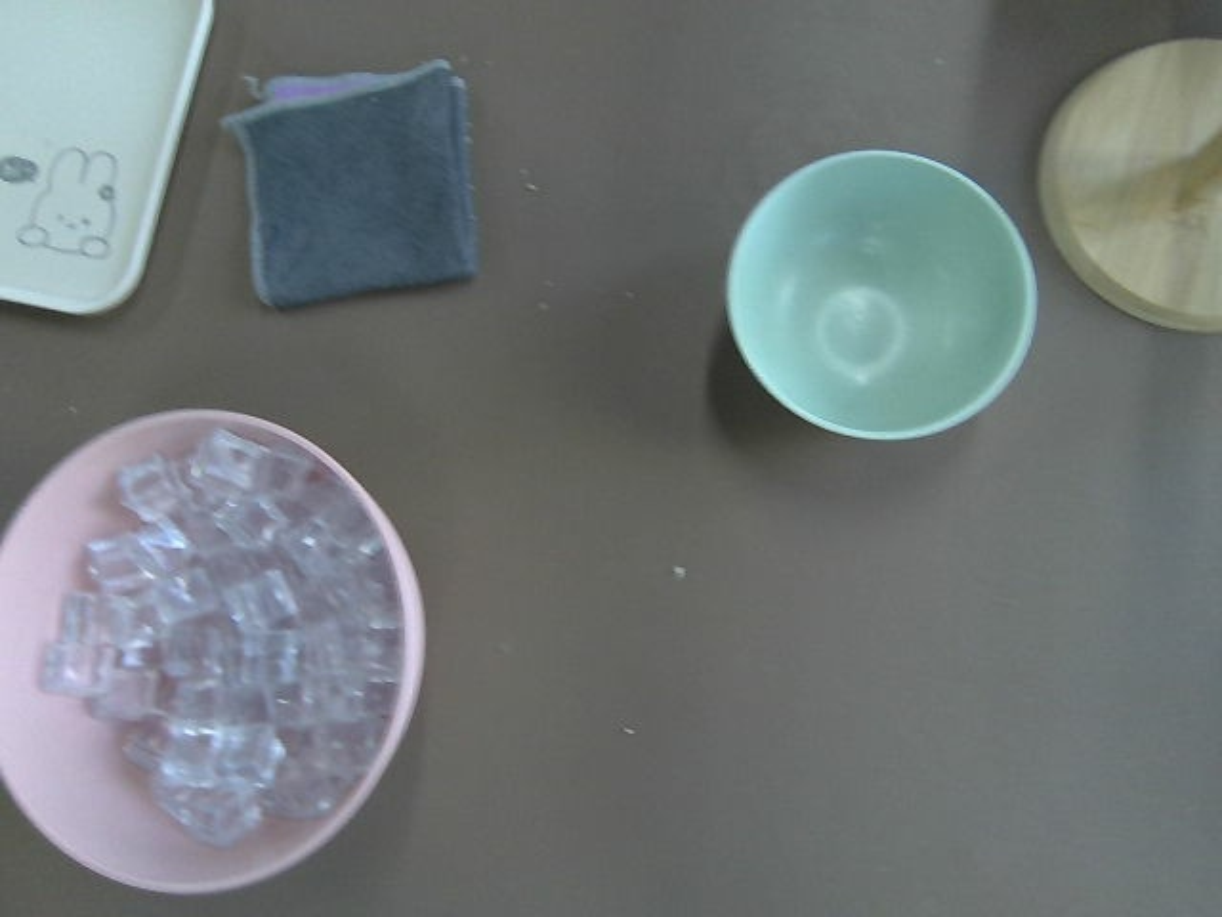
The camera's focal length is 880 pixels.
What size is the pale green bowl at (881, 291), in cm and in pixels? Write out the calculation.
Physical size ≈ 13.4 cm
Opposite edges: (728, 295), (1035, 295)
Size in the image = 1035 − 728 = 307 px
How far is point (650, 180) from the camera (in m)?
0.471
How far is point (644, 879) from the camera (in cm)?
42.5
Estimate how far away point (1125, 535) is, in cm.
41.7
